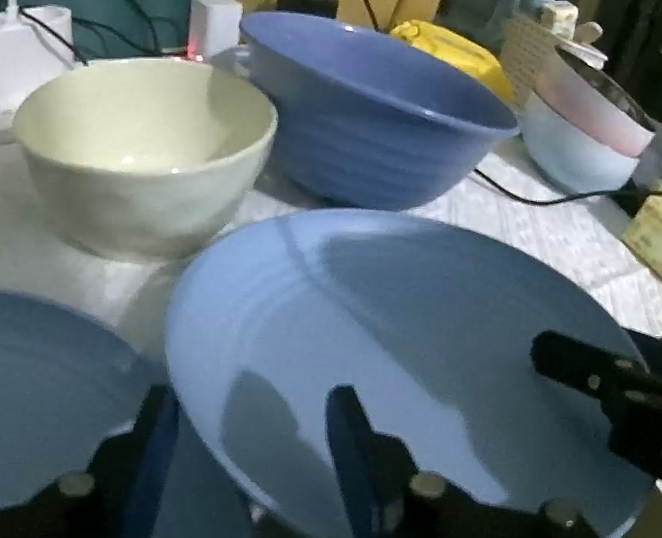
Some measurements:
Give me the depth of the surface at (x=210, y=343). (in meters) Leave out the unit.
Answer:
0.15
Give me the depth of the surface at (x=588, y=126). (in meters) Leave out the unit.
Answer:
0.31
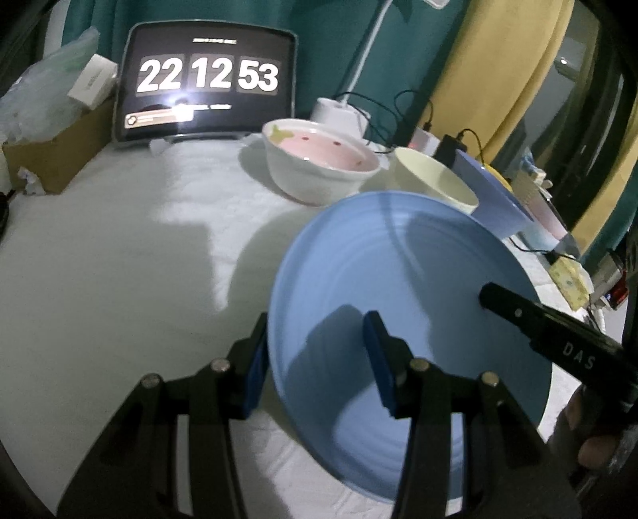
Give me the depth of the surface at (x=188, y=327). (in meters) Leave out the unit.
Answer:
0.12
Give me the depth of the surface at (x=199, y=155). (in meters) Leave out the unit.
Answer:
0.24
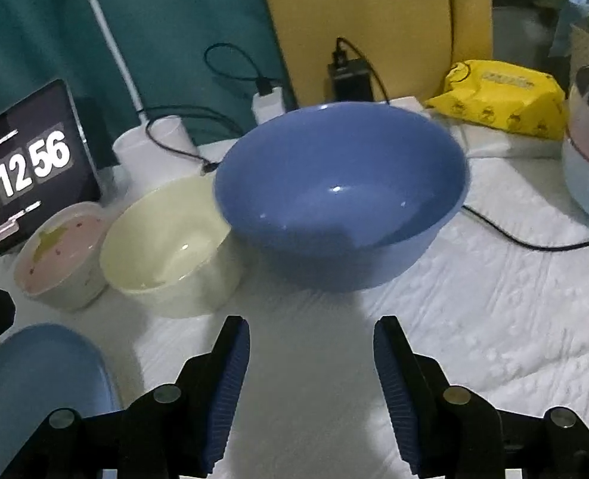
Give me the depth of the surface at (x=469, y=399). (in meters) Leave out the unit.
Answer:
0.07
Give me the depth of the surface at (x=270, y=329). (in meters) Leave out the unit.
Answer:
0.26
